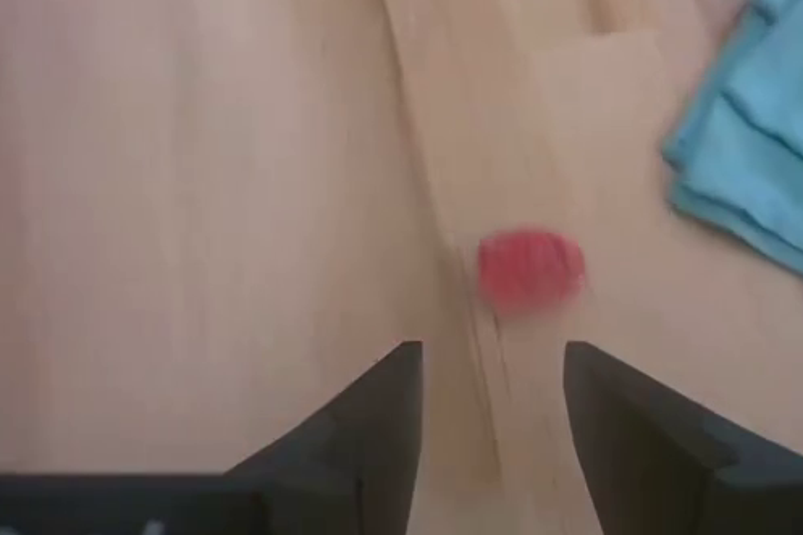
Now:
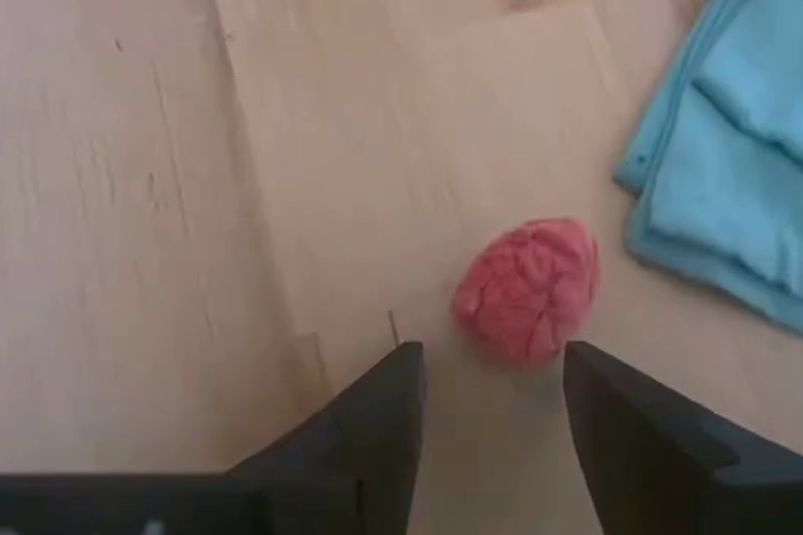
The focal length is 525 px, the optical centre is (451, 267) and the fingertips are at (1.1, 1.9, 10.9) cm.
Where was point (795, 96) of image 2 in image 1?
[794, 103]
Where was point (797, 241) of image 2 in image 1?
[788, 204]
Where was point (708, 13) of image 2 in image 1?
[733, 42]
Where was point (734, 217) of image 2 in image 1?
[745, 185]
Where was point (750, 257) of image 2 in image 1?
[755, 212]
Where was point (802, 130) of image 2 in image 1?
[795, 130]
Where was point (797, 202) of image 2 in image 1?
[791, 178]
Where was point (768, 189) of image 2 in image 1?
[771, 168]
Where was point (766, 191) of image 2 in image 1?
[769, 169]
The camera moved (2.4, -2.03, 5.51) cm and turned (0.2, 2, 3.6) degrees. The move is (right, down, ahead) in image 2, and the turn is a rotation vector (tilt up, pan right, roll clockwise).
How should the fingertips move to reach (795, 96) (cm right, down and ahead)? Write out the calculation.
Same point in image 1: (794, 103)
Lens distortion: small
With the camera's turn undone = (794, 103) rotated by (-0.2, -2, -3.6) degrees = (758, 88)
Parallax in x = 758 − 795 = -37 px
Pixels from centre = 758 − 451 = 307 px
Depth = (focal length × move right − pixels from centre × move ahead) / parallax = (525 × 2.4 − 307 × 5.51) / (-37) = (1260 − 1691.57) / (-37) = -431.57 / (-37) = 11.7 cm
Right of the camera = (x − centre x) × depth / focal length = (795 − 451) × 11.7 / 525 = 7.7 cm
Down from the camera = (y − centre y) × depth / focal length = (96 − 267) × 11.7 / 525 = -3.8 cm
From the fingertips = (right, down, depth) − fingertips = (7.7, -3.8, 11.7) − (1.1, 1.9, 10.9) = (6.6, -5.7, 0.8) cm
Between the fingers? no
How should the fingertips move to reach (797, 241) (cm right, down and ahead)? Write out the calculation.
Same point in image 1: (788, 204)
Lens distortion: small
With the camera's turn undone = (788, 204) rotated by (-0.2, -2, -3.6) degrees = (758, 187)
Parallax in y = 187 − 241 = -54 px
Pixels from centre = 187 − 267 = -80 px
Depth = (focal length × move down − pixels from centre × move ahead) / parallax = (525 × (-2.03) − (-80) × 5.51) / (-54) = (-1065.75 − (-440.8)) / (-54) = -624.95 / (-54) = 11.6 cm
Right of the camera = (x − centre x) × depth / focal length = (797 − 451) × 11.6 / 525 = 7.6 cm
Down from the camera = (y − centre y) × depth / focal length = (241 − 267) × 11.6 / 525 = -0.6 cm
From the fingertips = (right, down, depth) − fingertips = (7.6, -0.6, 11.6) − (1.1, 1.9, 10.9) = (6.5, -2.5, 0.7) cm
Between the fingers? no
